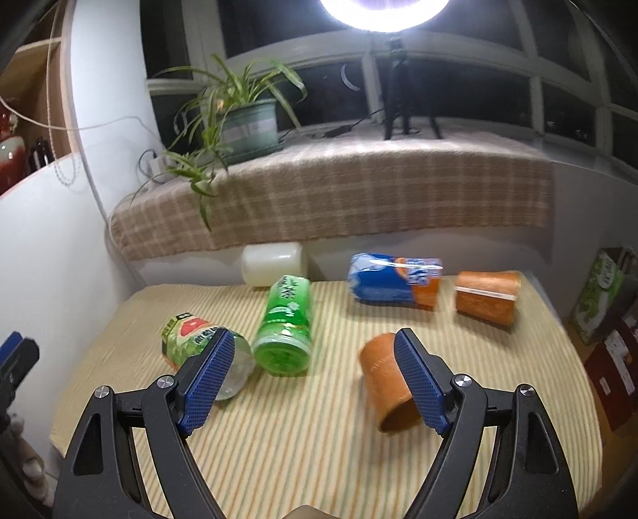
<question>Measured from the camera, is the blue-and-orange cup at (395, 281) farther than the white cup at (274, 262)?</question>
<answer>No</answer>
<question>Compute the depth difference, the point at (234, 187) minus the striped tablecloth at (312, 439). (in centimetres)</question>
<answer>16.8</answer>
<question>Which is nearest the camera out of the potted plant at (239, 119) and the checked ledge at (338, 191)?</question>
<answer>checked ledge</answer>
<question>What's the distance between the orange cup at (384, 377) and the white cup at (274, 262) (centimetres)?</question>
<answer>24.6</answer>
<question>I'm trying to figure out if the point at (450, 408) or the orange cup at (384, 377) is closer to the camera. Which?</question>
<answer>point at (450, 408)</answer>
